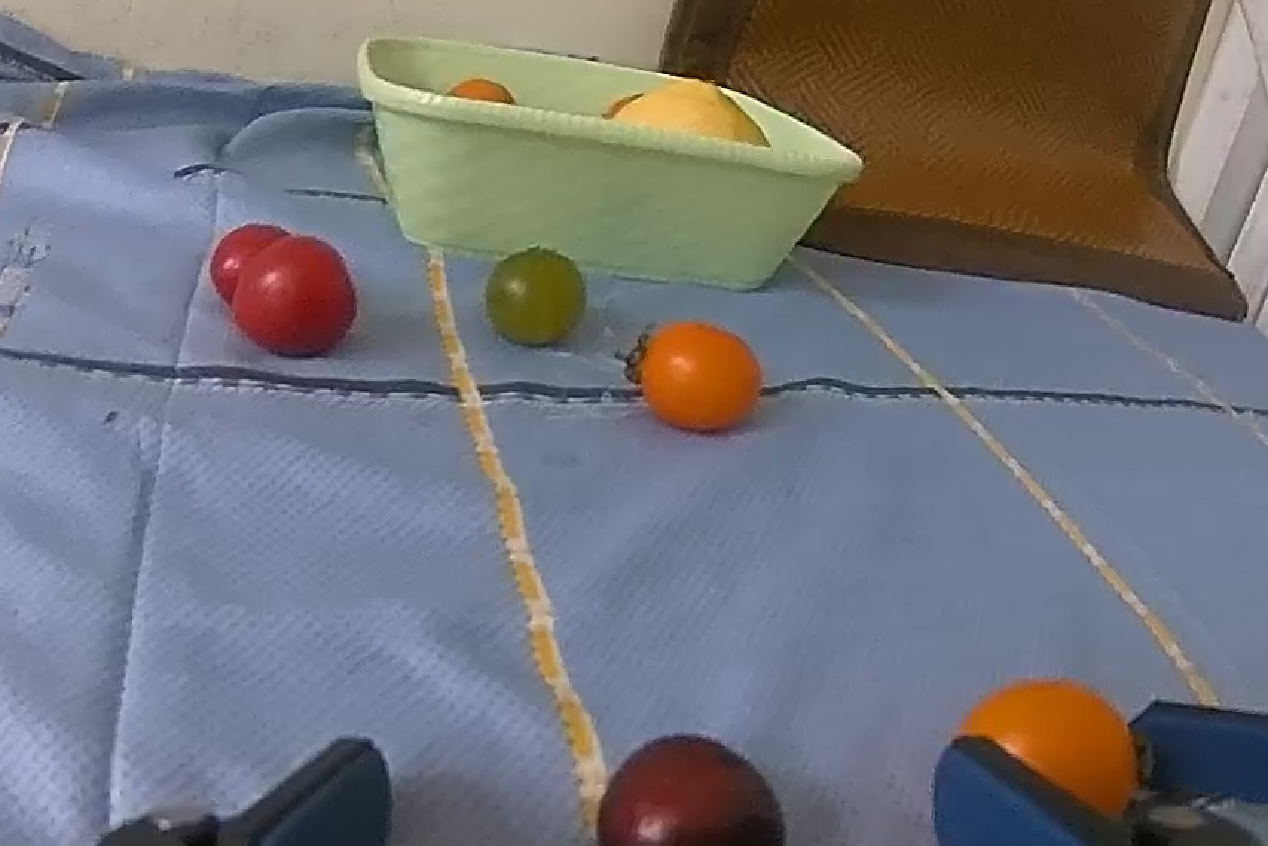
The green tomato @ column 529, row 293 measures 2.7 cm across.
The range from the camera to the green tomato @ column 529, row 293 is 28.9 cm.
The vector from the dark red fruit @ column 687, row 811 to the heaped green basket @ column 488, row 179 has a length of 23.3 cm.
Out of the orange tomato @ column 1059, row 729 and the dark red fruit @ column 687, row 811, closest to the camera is the dark red fruit.
